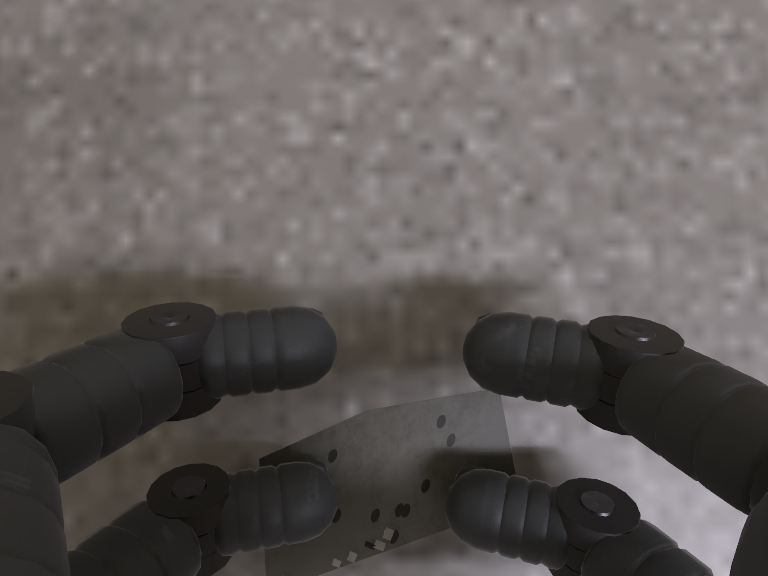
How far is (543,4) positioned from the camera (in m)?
0.146

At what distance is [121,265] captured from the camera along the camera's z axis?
0.140 m

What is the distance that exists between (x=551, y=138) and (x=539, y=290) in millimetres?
38

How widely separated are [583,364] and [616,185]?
0.061 meters

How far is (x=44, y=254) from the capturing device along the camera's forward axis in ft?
0.459

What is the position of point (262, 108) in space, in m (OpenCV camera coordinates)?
(-0.030, -0.045, 0.144)

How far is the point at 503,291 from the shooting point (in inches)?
5.43

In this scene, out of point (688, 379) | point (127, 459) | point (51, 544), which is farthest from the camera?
point (127, 459)

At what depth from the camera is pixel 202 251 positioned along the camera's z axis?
14.0 cm

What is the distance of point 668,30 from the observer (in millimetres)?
145

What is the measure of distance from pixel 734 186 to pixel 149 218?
0.143 m

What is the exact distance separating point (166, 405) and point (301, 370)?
0.076 ft

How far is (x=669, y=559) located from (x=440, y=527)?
49 mm

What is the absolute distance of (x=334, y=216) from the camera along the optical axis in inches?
5.53

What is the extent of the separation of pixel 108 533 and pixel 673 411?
0.319 feet

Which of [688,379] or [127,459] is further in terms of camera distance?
[127,459]

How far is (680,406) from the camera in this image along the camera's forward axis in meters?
0.085

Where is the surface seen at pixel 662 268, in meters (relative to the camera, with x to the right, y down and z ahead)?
(0.067, -0.005, 0.138)

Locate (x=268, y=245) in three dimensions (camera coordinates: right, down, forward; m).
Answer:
(-0.028, -0.010, 0.140)

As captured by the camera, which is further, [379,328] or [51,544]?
[379,328]

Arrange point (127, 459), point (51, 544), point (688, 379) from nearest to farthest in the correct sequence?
point (51, 544) → point (688, 379) → point (127, 459)

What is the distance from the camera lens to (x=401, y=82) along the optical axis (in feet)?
0.473

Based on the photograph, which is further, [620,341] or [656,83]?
[656,83]
